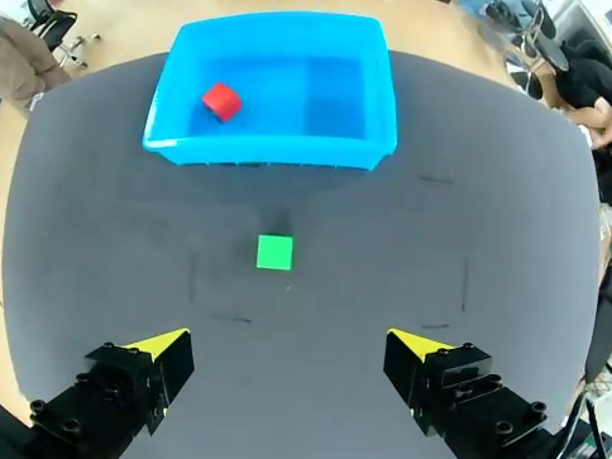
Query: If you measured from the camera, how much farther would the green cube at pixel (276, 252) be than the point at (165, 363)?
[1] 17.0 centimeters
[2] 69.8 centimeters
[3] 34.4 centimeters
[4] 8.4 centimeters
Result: 1
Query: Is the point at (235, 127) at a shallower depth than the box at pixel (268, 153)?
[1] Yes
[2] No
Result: 2
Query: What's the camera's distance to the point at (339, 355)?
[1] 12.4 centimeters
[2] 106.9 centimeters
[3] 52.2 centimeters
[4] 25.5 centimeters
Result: 4
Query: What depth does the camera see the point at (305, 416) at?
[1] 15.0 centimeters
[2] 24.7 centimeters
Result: 2
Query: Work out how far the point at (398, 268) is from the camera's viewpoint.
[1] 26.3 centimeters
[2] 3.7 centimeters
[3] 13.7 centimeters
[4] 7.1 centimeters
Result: 1
